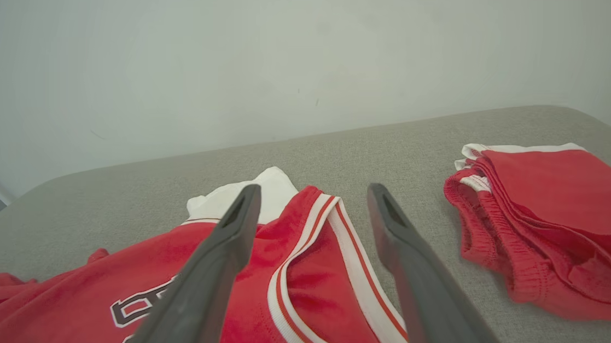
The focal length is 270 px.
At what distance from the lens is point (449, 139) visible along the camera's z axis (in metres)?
0.348

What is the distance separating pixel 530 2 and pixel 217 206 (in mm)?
588

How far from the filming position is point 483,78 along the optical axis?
1.609 ft

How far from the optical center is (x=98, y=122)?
2.146 feet

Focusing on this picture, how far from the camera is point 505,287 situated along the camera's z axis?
184mm

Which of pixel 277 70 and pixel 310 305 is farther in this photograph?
pixel 277 70

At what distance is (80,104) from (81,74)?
79 mm

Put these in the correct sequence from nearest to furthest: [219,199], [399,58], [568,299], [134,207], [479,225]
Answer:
[568,299]
[479,225]
[219,199]
[134,207]
[399,58]

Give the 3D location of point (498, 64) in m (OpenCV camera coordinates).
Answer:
(0.366, -0.204, 0.472)

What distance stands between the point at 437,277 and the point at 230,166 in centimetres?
36.3

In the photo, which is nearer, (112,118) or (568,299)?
(568,299)

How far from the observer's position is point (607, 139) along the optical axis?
0.977ft

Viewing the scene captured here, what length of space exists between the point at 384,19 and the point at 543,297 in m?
0.461

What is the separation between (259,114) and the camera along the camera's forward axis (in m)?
0.593

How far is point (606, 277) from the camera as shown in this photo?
0.142m

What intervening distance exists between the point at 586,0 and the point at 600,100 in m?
0.215

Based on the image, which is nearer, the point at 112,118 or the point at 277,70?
the point at 277,70

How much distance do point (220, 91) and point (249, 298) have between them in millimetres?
484

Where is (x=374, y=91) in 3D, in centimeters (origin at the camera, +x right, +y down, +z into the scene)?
(14.1, -16.3, 53.2)

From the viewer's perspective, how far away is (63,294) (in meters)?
0.226

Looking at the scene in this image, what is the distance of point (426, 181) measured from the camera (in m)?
0.285

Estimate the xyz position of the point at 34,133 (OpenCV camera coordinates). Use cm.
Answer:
(-70.3, -9.8, 69.9)

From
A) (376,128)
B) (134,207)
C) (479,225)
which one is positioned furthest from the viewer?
(376,128)
